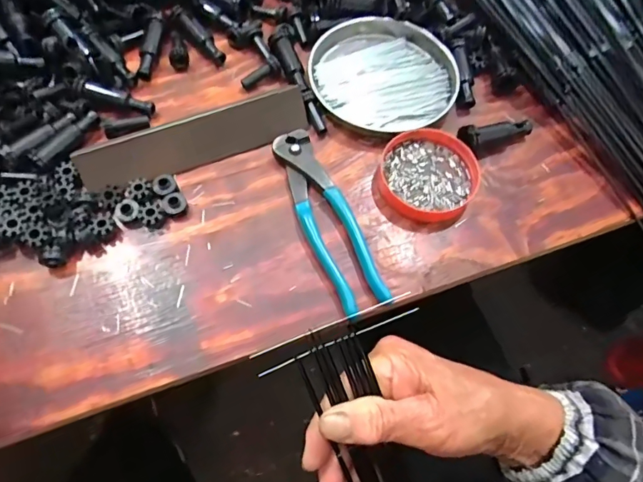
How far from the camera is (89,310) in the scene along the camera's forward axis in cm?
32.4

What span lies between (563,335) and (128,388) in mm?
1225

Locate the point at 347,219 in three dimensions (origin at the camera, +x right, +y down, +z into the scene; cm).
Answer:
(2.0, -1.6, 36.2)

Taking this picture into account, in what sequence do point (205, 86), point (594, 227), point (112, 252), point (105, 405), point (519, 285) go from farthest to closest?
point (519, 285), point (205, 86), point (594, 227), point (112, 252), point (105, 405)

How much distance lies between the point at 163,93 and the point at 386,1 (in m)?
0.231

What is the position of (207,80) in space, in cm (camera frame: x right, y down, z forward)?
(-10.7, -14.9, 42.9)

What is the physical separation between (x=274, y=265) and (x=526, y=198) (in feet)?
0.725

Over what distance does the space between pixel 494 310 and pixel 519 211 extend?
1053 mm

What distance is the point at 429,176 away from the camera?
39.3 centimetres

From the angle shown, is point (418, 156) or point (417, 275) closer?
point (417, 275)

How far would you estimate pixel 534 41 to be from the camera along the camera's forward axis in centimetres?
43.2

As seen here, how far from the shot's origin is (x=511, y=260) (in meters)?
0.363

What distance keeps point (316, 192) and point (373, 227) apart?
0.056 meters

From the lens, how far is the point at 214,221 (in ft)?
1.190

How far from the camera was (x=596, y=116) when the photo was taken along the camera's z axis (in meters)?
0.420

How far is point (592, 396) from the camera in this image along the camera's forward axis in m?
0.279

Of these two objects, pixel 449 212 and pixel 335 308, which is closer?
pixel 335 308

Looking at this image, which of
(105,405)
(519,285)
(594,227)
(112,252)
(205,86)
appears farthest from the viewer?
(519,285)

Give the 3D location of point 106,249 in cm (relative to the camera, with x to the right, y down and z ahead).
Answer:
(-16.7, 0.7, 34.7)

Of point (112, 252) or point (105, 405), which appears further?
point (112, 252)

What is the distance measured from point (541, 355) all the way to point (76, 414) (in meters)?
1.302

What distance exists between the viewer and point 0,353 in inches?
11.98

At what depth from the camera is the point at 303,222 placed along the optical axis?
359mm
